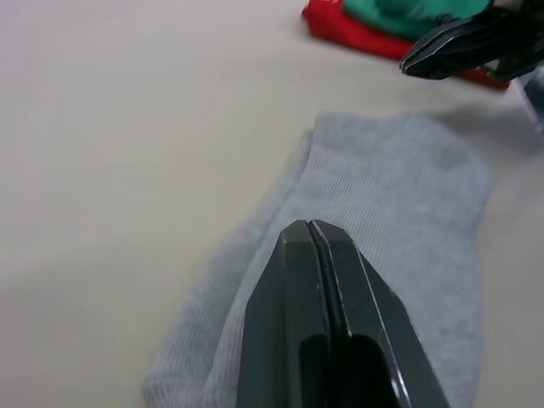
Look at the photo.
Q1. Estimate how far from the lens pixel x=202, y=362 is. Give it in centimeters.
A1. 8.6 centimeters

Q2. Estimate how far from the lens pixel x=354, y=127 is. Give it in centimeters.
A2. 17.5 centimeters

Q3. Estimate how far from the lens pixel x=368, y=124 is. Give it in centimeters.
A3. 18.5 centimeters

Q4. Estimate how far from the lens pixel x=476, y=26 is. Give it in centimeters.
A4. 21.1 centimeters

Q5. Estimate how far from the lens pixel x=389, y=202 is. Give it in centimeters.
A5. 14.3 centimeters

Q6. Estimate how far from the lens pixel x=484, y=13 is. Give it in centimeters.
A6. 21.7 centimeters

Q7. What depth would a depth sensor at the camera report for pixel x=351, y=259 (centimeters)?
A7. 7.0 centimeters

